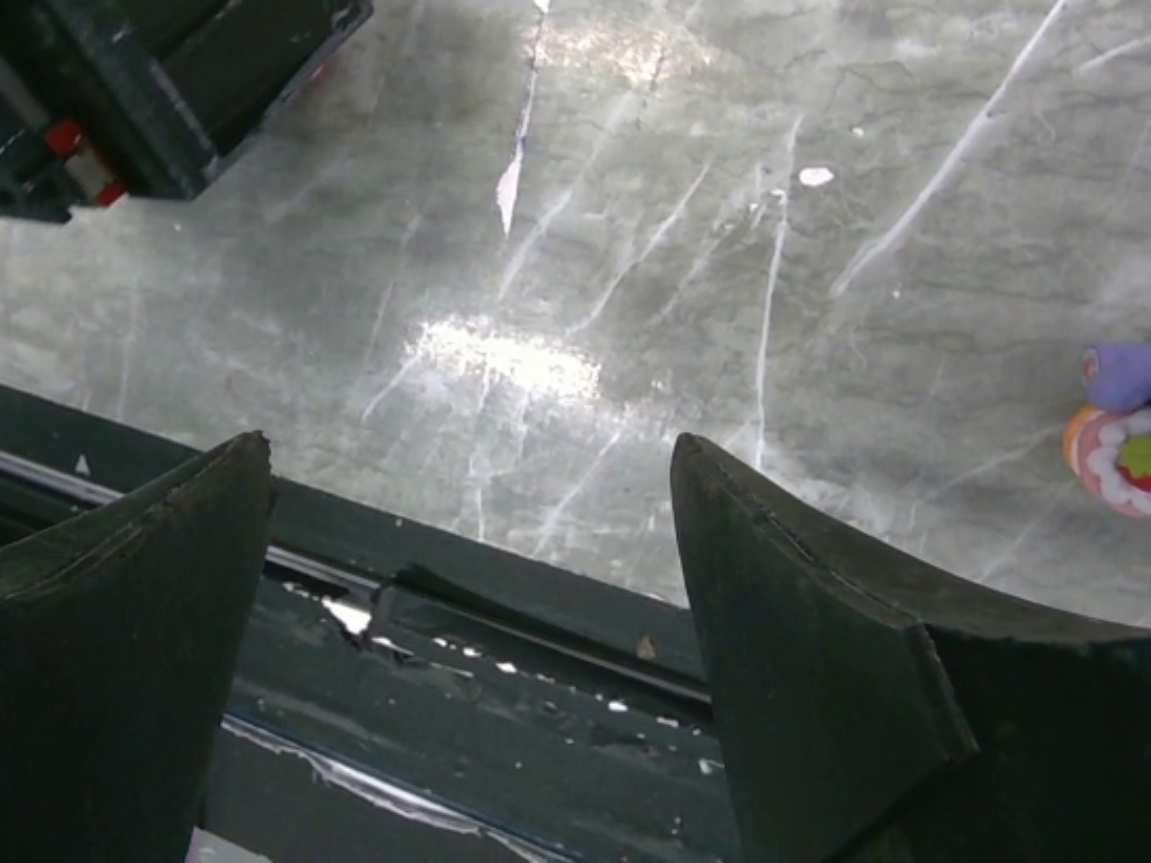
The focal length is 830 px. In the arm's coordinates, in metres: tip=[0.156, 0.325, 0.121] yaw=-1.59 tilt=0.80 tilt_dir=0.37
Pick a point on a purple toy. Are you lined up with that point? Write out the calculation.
Purple toy: pixel (1116, 368)
Where the gripper would land if it went straight down: (619, 365)
Error right in the image: about 0.125 m
Error up in the image: about 0.006 m
Image right, in the arm's axes = (cos(yaw), sin(yaw)) = (cos(-1.59), sin(-1.59)) = (-0.019, -1.000)
Image up, in the arm's axes = (-sin(yaw), cos(yaw)) = (1.000, -0.019)
Move = error right * image right + error up * image up = 0.125 * (-0.019, -1.000) + 0.006 * (1.000, -0.019) = (0.004, -0.125) m
New position = tip + move = (0.156, 0.325) + (0.004, -0.125) = (0.160, 0.200) m
Length of the move = sqrt(0.004^2 + (-0.125)^2) = 0.125 m
Lined up (within 0.02 m)? 0.125 >= 0.02, so no
